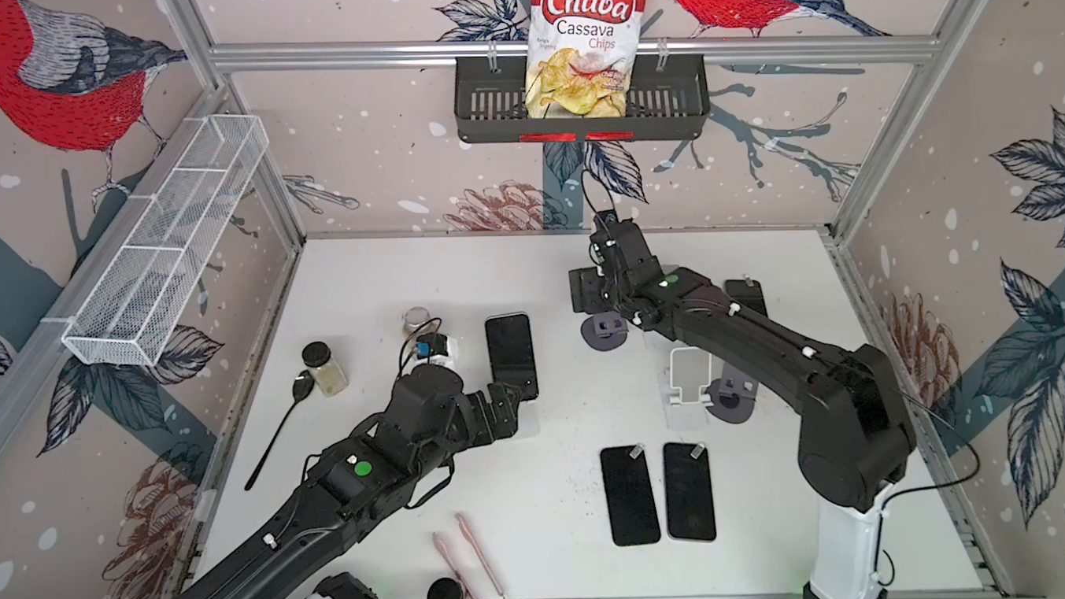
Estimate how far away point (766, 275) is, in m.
1.166
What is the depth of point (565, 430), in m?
0.944
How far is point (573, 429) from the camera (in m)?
0.945
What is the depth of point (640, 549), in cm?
82.8
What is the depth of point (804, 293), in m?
1.125
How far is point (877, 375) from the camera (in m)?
0.517
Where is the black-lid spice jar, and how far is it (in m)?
(329, 377), 0.943 m
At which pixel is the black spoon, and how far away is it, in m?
(303, 383), 0.994 m
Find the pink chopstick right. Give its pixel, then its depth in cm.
(501, 597), 76.9 cm
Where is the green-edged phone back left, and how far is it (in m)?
(511, 346), 0.899 m
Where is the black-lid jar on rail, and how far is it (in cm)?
(445, 597), 69.4 cm
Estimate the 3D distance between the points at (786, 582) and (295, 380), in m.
0.831
